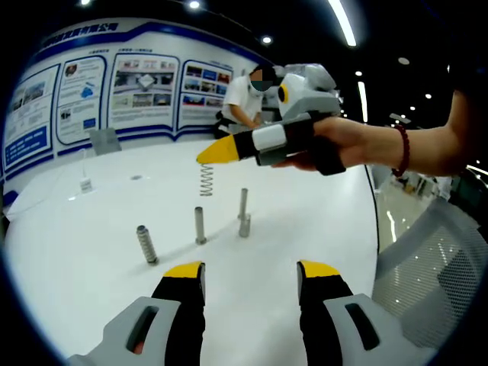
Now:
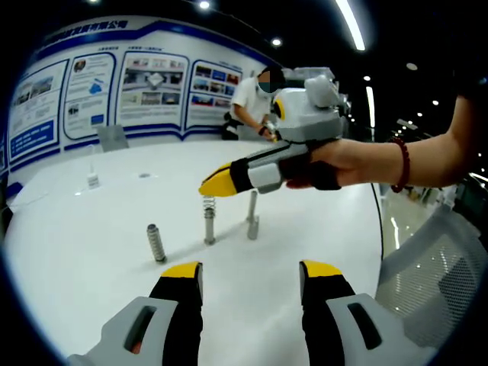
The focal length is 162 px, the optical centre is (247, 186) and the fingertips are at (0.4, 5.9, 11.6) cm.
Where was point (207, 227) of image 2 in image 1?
[198, 226]
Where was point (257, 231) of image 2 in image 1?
[249, 229]
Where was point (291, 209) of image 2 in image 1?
[284, 204]
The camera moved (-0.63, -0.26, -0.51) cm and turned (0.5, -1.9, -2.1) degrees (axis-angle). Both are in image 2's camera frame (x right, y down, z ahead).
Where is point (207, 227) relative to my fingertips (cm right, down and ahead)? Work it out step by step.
Match in image 1: (198, 226)
Lens distortion: small
With the camera's turn undone = (198, 226) rotated by (-0.5, 1.9, 2.1) degrees = (202, 225)
Shift in x = 202 - 207 = -5 px, too small to triangulate
Depth ~ 21.7 cm
Right of the camera ~ -5.6 cm
Down from the camera ~ 5.7 cm
Offset = (right, down, depth) - fingertips = (-5.6, 5.7, 21.7) - (0.4, 5.9, 11.6) = (-6.0, -0.2, 10.1) cm
Would closing now pinch that exact spot? no
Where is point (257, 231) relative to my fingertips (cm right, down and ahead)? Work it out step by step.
Match in image 1: (249, 229)
Lens distortion: small
With the camera's turn undone = (249, 229) rotated by (-0.5, 1.9, 2.1) degrees = (253, 231)
Shift in x = 253 - 257 = -4 px, too small to triangulate
Depth ~ 27.2 cm
Right of the camera = (x - centre x) * depth / focal length = (257 - 247) * 27.2 / 162 = 1.7 cm
Down from the camera = (y - centre y) * depth / focal length = (231 - 186) * 27.2 / 162 = 7.6 cm
Offset = (right, down, depth) - fingertips = (1.7, 7.6, 27.2) - (0.4, 5.9, 11.6) = (1.3, 1.7, 15.6) cm
Would closing now pinch that exact spot? no
